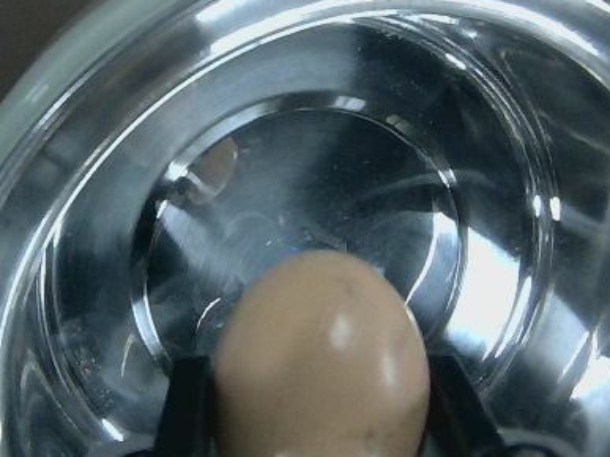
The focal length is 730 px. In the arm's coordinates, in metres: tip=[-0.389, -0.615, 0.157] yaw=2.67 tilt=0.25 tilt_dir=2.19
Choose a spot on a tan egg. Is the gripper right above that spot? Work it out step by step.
Tan egg: at (323, 378)
Going straight down, the gripper lands at: (312, 398)
Gap right in the picture ≈ -0.005 m
Gap up in the picture ≈ 0.019 m
Picture right, in the arm's axes = (cos(yaw), sin(yaw)) = (cos(2.67), sin(2.67)) = (-0.891, 0.454)
Picture up, in the arm's axes = (-sin(yaw), cos(yaw)) = (-0.454, -0.891)
Move = gap right · picture right + gap up · picture up = -0.005 · (-0.891, 0.454) + 0.019 · (-0.454, -0.891) = (-0.004, -0.019) m
Goal = tip + move = (-0.389, -0.615) + (-0.004, -0.019) = (-0.393, -0.634) m
Distance to move = √((-0.004)² + (-0.019)²) = 0.019 m
Lined up (within 0.02 m)? 0.019 < 0.02, so yes
